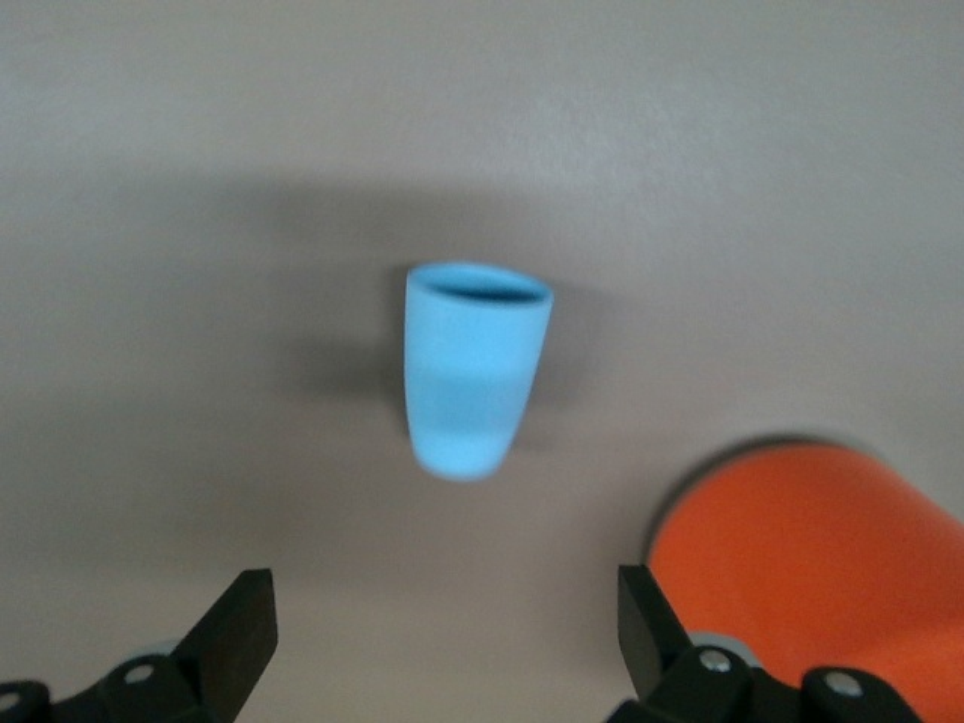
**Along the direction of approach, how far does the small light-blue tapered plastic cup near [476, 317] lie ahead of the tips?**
About 12.4 centimetres along the axis.

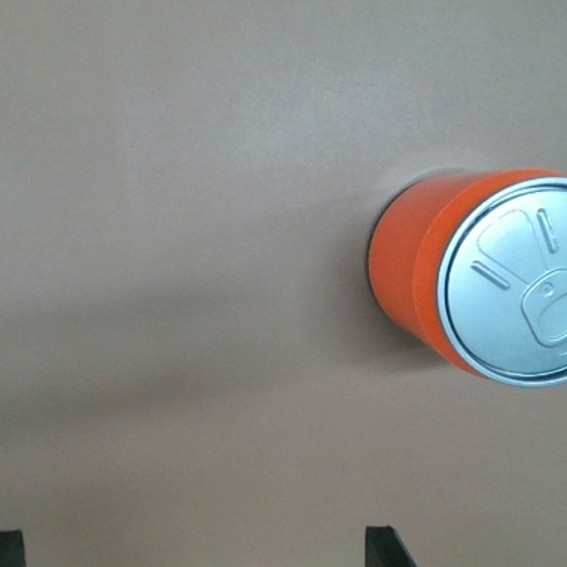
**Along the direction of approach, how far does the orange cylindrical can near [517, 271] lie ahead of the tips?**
About 27.9 centimetres along the axis.

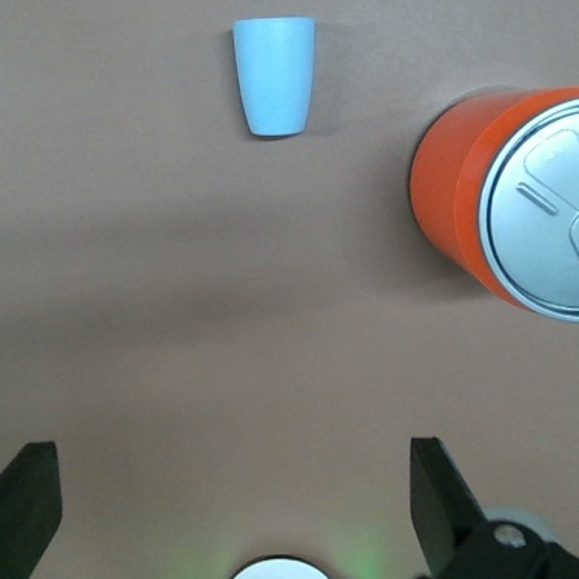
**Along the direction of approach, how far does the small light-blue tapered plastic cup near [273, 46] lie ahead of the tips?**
About 39.8 centimetres along the axis.

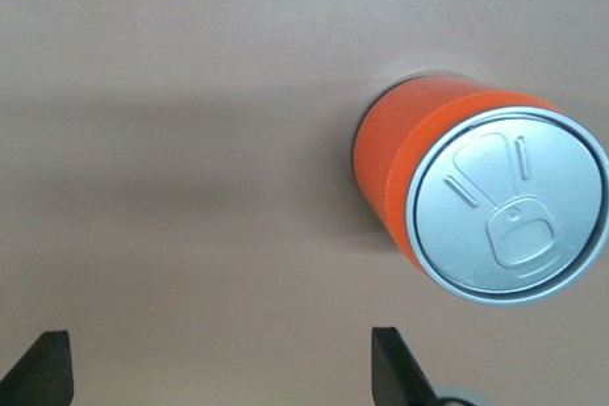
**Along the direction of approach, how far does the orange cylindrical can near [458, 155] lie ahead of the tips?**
About 22.7 centimetres along the axis.

